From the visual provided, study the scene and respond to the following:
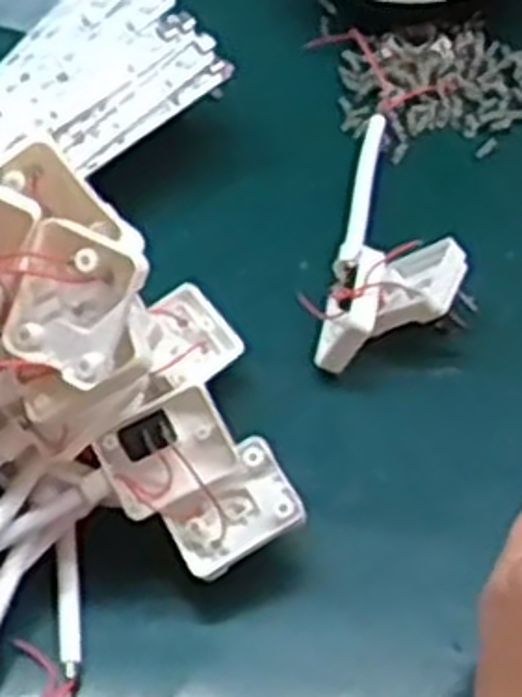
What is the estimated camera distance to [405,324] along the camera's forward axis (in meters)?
0.532

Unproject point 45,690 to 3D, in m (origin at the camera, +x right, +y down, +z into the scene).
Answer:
(-0.081, 0.127, 0.456)

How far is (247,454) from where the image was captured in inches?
18.49

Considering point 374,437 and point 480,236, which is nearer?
point 374,437

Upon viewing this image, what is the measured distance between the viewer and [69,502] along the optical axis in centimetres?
45.2

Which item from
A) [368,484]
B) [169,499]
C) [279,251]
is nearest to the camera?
[169,499]

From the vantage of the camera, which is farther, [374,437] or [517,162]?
[517,162]

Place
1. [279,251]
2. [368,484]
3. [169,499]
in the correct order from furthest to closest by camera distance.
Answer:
[279,251]
[368,484]
[169,499]

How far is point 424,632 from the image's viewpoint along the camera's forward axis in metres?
0.479

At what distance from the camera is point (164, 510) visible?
0.467 meters

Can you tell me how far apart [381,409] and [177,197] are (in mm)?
157

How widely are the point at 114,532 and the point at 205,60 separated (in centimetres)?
22.6

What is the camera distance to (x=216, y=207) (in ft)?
1.985

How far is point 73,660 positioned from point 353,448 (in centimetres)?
15.0

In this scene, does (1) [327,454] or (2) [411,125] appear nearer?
(1) [327,454]

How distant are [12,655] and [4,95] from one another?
0.832ft

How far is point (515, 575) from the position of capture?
0.365 meters

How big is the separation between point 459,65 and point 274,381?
0.712 ft

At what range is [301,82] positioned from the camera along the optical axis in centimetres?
64.5

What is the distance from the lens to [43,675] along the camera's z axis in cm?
45.9

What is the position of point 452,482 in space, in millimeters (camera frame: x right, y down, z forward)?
(81, 57, 520)

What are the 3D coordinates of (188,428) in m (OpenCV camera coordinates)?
(-0.028, 0.030, 0.461)

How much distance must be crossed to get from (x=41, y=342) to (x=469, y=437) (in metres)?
0.207
